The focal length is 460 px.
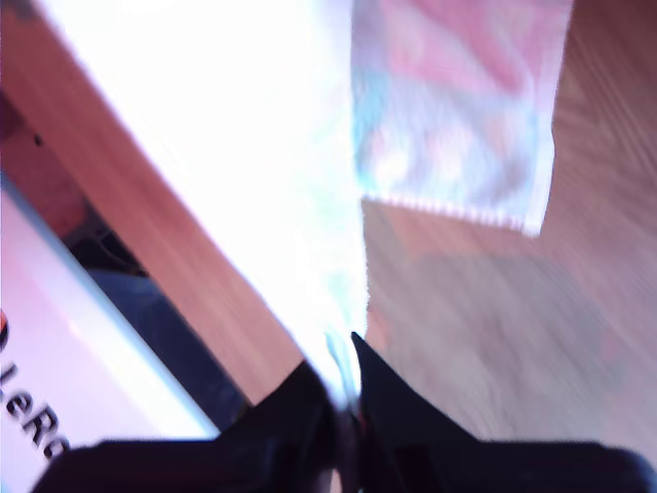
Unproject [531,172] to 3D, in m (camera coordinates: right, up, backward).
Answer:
(0.126, 0.050, -0.300)

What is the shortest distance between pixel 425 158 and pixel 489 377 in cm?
14.5

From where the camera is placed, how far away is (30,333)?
0.28 m

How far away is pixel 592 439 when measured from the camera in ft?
0.99

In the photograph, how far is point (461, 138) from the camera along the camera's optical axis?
294 millimetres

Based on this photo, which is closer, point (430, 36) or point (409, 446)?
point (409, 446)

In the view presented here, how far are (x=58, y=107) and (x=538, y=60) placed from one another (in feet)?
1.00

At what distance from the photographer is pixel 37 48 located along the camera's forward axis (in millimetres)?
291

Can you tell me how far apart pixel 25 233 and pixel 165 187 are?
0.09 meters

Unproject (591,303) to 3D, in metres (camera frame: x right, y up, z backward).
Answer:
(0.166, -0.035, -0.302)

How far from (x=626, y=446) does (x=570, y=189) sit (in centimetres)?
17.1

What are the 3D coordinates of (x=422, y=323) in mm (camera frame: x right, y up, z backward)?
(56, -47, -298)

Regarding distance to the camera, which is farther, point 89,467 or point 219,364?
point 219,364

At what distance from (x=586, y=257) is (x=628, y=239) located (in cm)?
3.0

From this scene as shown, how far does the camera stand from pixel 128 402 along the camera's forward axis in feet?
0.94

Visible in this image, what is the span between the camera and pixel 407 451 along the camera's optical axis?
0.217ft

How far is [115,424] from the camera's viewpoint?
28.4 cm

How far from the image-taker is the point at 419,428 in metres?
0.08

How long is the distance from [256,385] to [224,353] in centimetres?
2.8

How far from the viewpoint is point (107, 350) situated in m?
0.29

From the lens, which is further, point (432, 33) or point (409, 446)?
point (432, 33)
